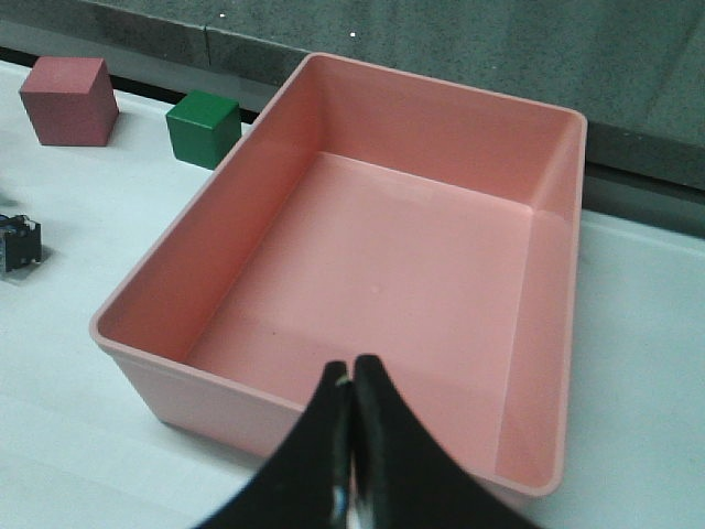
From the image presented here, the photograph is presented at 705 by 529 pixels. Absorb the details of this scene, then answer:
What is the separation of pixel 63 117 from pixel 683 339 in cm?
56.3

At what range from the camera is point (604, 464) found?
1.166ft

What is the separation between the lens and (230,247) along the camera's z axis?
16.06 inches

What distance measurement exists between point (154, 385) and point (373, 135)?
1.025 ft

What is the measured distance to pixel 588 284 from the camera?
459 mm

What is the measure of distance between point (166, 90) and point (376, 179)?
25.3cm

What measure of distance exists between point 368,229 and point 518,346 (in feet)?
0.530

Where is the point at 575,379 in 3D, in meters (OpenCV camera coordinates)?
(0.165, 0.093, 0.397)

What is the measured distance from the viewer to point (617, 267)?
474 millimetres

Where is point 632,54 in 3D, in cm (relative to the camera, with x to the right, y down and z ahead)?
(28.2, -19.6, 54.4)

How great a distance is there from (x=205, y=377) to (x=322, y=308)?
16.3 centimetres

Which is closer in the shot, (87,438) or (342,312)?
(87,438)

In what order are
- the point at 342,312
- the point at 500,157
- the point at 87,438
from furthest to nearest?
1. the point at 500,157
2. the point at 342,312
3. the point at 87,438

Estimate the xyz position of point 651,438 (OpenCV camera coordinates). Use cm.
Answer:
(20.5, 12.6, 37.0)

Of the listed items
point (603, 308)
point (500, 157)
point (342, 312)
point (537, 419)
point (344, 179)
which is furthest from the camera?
point (344, 179)

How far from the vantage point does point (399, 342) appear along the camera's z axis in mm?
402

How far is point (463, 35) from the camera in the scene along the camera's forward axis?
544 mm

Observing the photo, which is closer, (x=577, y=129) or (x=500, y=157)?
(x=577, y=129)

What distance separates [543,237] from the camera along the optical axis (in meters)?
0.430

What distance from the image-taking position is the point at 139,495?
0.321m

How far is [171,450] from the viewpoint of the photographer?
33.9 cm

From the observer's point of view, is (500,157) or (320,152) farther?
(320,152)

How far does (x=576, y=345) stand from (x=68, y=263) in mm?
401
